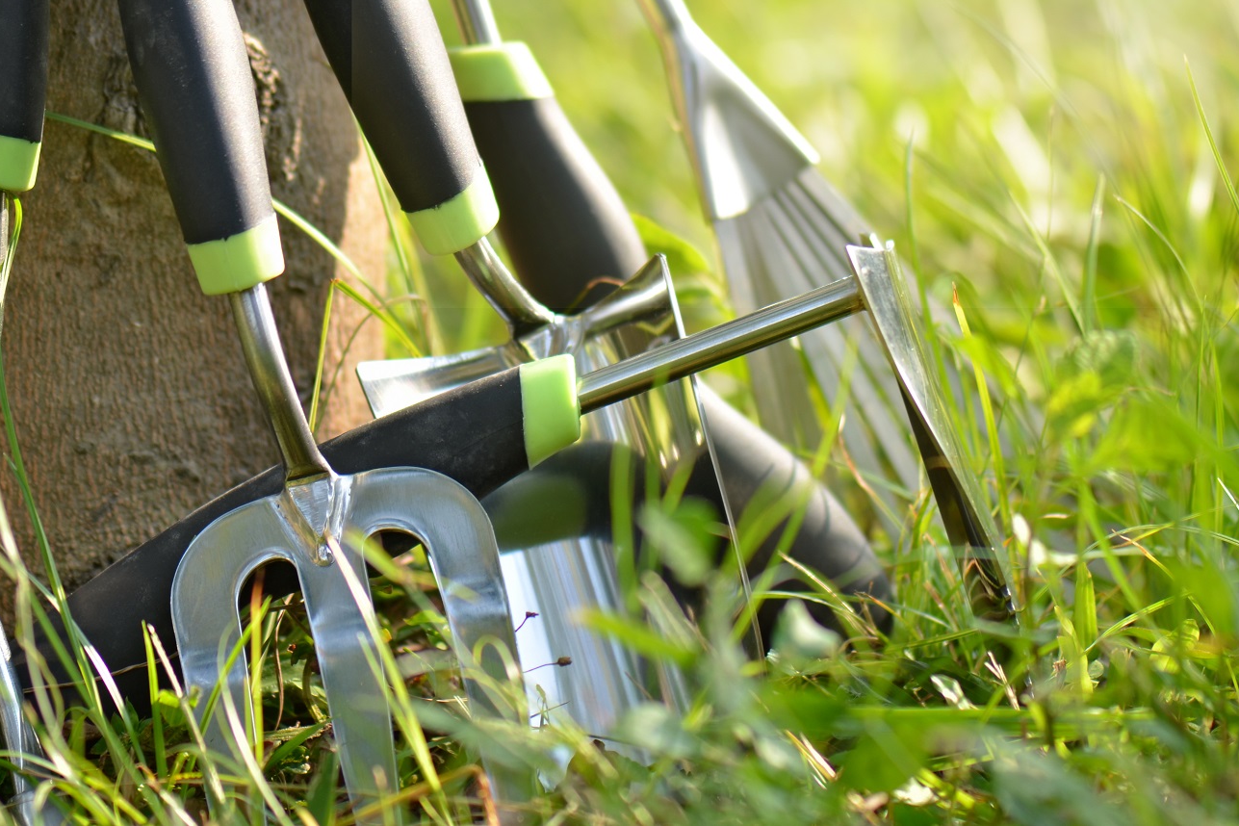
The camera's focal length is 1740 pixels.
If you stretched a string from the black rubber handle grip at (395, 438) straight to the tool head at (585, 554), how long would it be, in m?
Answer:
Somewhere around 0.065 meters.
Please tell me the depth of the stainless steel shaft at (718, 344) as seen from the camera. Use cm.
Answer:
The camera is 43.0 centimeters from the stainless steel shaft at (718, 344).
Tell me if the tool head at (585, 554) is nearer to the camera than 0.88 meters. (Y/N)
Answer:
Y
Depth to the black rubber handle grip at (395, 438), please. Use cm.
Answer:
Looks like 43.6 centimeters.
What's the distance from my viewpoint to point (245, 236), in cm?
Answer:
About 41.1 centimeters from the camera.
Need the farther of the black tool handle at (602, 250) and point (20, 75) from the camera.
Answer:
The black tool handle at (602, 250) sits farther back.
